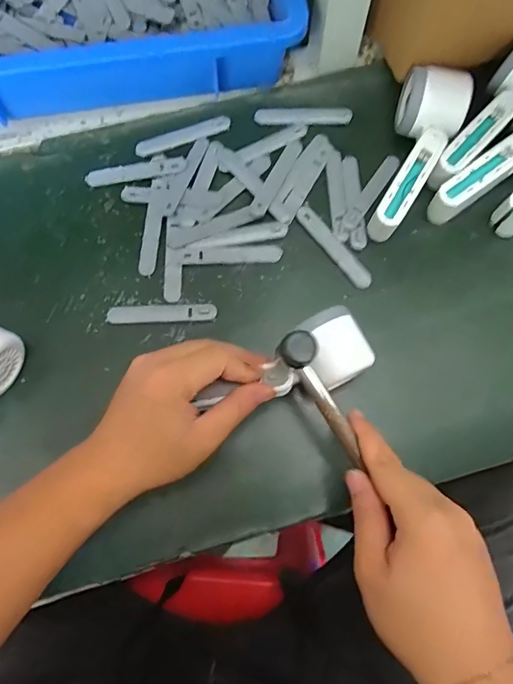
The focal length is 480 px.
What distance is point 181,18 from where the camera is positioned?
0.481 meters

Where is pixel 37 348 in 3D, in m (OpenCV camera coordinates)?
(-0.196, 0.005, 0.429)

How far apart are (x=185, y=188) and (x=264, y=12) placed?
206mm

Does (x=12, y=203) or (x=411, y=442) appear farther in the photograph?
(x=12, y=203)

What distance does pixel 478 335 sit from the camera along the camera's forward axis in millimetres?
414

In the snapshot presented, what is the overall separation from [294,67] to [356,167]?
0.131 m

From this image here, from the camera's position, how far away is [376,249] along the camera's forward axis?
0.447 metres

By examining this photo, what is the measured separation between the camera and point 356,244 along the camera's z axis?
0.445m

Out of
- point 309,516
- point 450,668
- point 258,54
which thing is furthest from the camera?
point 258,54

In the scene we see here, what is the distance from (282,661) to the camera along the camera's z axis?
40.0cm

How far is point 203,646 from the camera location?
0.409m

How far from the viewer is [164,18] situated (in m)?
0.473

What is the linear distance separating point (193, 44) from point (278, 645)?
20.60 inches

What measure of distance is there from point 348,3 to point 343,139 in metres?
0.110

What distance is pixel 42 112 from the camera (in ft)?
1.549

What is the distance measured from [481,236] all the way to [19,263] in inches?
17.05

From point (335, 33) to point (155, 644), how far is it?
0.570 metres

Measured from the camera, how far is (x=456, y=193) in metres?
0.423

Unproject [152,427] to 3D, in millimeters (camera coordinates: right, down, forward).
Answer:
(-69, 57, 318)

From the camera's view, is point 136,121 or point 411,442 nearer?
point 411,442

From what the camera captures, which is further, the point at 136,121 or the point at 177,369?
the point at 136,121

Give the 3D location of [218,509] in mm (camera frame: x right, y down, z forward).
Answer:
(-31, 137, 390)

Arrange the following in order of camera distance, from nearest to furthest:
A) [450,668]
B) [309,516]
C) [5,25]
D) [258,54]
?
[450,668] → [309,516] → [258,54] → [5,25]
